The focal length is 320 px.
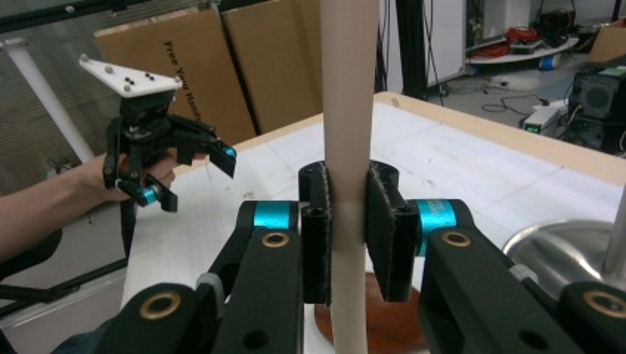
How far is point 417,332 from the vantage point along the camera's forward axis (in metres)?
0.223

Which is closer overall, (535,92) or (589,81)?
(589,81)

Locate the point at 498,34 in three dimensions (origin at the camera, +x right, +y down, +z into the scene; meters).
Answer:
(1.581, -1.213, 2.727)

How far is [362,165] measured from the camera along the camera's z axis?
0.094m

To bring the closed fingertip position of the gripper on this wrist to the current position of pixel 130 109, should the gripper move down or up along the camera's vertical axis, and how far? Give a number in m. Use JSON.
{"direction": "up", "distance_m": 0.074}

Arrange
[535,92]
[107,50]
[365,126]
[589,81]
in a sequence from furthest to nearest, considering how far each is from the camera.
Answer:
[535,92], [107,50], [589,81], [365,126]

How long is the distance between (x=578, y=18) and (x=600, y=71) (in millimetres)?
2015

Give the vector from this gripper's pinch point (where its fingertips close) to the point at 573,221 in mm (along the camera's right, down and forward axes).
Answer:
(229, 36, 180)

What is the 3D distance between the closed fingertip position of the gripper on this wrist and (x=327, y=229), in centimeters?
3.6

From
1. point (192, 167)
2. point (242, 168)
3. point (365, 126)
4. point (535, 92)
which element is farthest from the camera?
point (535, 92)

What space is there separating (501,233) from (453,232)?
27.9 cm

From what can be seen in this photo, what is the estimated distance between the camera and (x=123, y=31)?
5.270 ft

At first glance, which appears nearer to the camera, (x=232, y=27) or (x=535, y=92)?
(x=232, y=27)

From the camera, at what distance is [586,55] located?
252.9cm

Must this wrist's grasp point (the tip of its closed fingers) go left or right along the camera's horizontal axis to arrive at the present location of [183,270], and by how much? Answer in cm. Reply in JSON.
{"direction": "left", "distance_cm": 15.6}

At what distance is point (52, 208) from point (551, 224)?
0.569 metres

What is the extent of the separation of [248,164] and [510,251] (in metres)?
0.416

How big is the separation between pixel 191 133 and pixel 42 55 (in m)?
2.574

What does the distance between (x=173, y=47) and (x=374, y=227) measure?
1.939 meters

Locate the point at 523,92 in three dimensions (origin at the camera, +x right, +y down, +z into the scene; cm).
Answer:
(144.6, -57.9, 219.6)

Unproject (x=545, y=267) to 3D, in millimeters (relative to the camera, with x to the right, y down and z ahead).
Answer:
(187, 74, 257)

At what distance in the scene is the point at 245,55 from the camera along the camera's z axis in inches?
71.06

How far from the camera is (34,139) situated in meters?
2.218

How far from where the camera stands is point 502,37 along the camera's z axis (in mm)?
2629

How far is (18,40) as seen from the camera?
5.634ft

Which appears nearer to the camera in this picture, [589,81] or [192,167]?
[192,167]

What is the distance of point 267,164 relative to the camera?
1.808 feet
